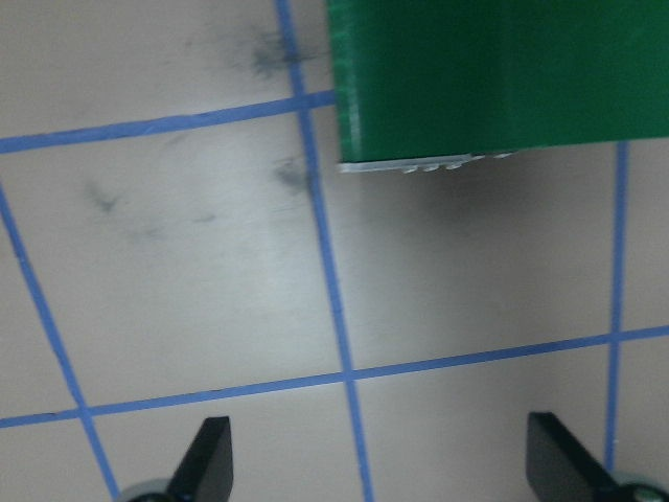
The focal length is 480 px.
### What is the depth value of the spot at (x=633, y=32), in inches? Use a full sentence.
Looking through the camera, the spot at (x=633, y=32) is about 11.5 in away.

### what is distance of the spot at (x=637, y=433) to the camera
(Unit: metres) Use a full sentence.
Looking through the camera, the spot at (x=637, y=433) is about 0.468 m away.

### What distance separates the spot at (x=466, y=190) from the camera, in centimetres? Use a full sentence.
The camera is separated from the spot at (x=466, y=190) by 38.6 cm.

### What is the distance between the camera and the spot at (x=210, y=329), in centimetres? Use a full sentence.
The camera is separated from the spot at (x=210, y=329) by 41.6 cm.

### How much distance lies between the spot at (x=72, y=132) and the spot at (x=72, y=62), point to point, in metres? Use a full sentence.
Going straight from the spot at (x=72, y=132) to the spot at (x=72, y=62) covers 0.050 m.

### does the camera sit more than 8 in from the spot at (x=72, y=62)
Yes.

